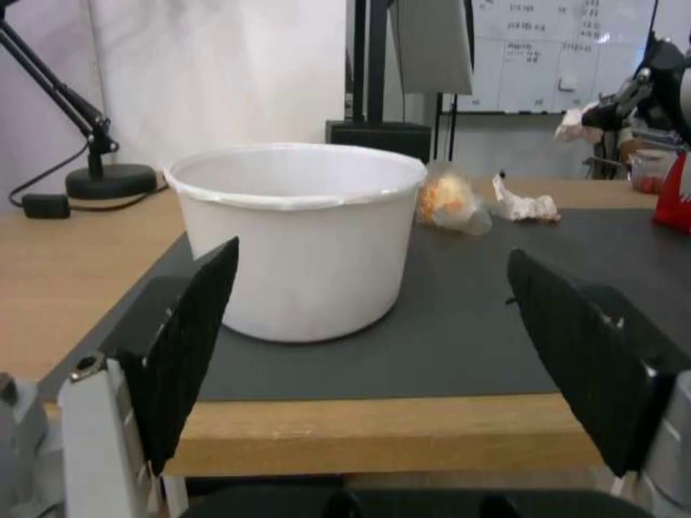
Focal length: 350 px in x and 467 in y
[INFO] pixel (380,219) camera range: 0.244 m
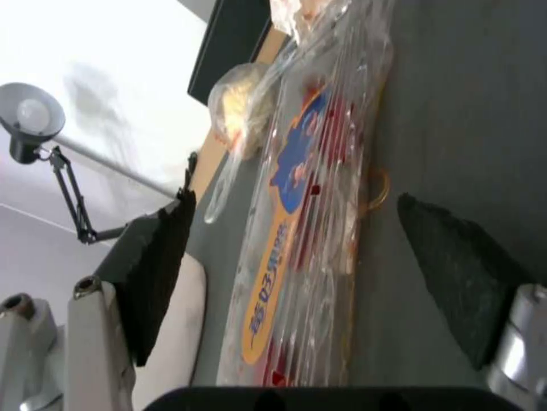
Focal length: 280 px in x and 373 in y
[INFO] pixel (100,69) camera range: 0.736 m
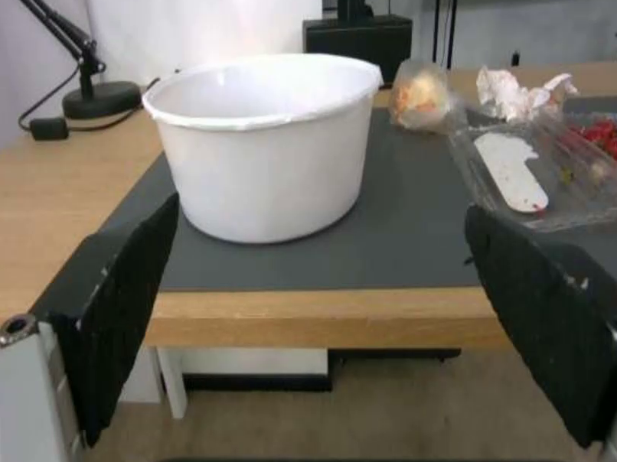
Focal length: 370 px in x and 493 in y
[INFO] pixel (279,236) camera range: 0.318 m
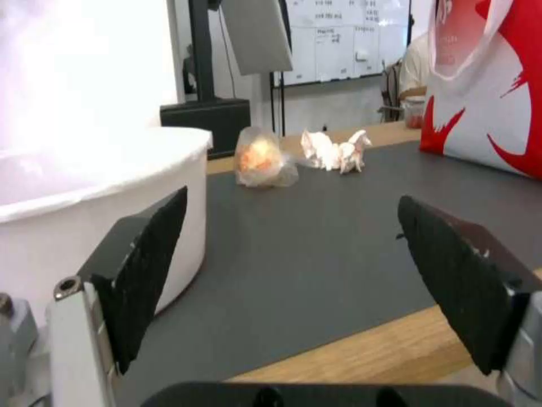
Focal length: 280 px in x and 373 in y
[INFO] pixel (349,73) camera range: 3.045 m
